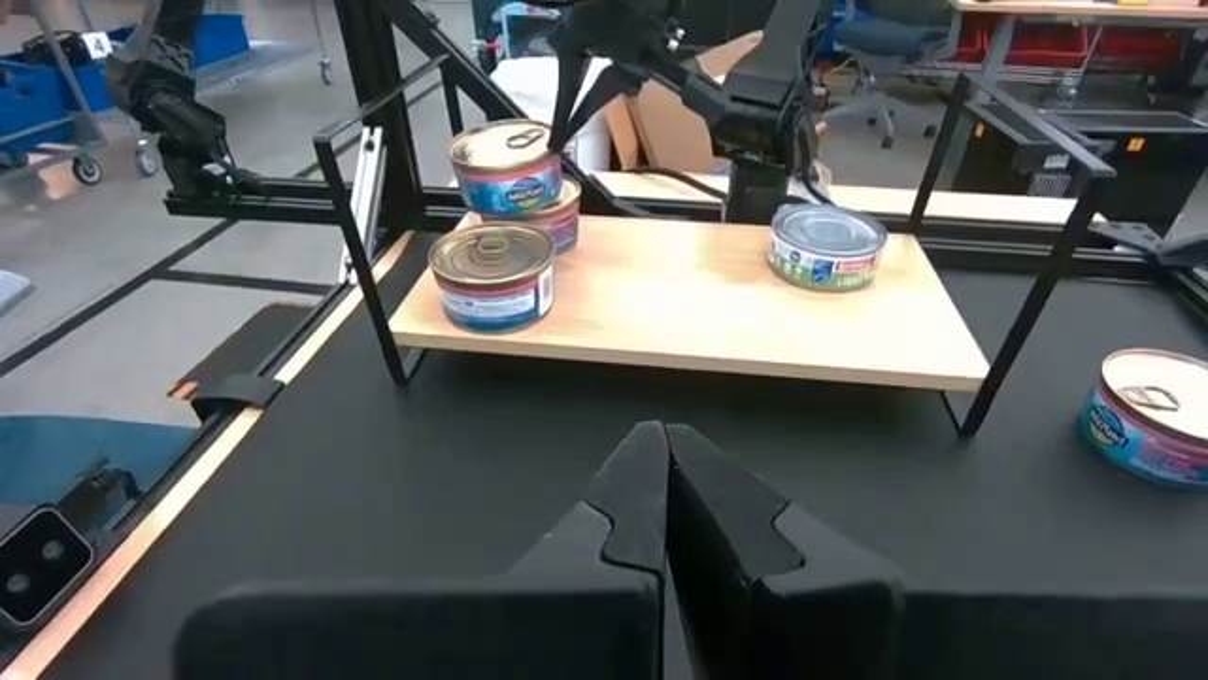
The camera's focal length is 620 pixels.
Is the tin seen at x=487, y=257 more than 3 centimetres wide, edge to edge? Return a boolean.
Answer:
True
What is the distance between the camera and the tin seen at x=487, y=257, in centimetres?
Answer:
41.4 centimetres.
